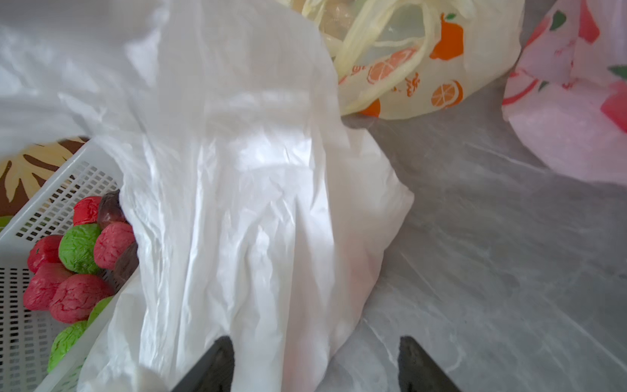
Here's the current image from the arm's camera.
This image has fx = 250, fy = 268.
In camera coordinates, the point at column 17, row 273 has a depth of 41.9 cm.
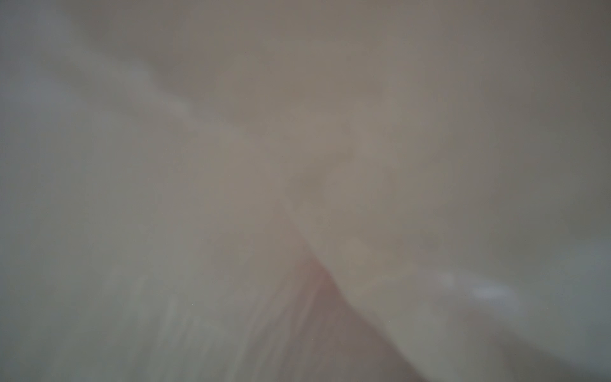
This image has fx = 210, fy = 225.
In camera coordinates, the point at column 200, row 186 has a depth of 15.5 cm.
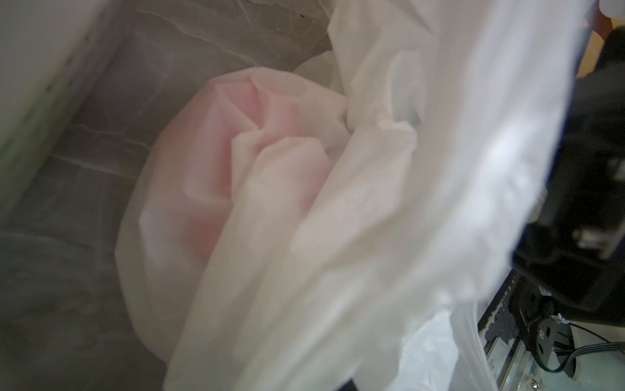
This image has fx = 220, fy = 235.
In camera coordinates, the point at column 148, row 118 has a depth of 12.0 cm.
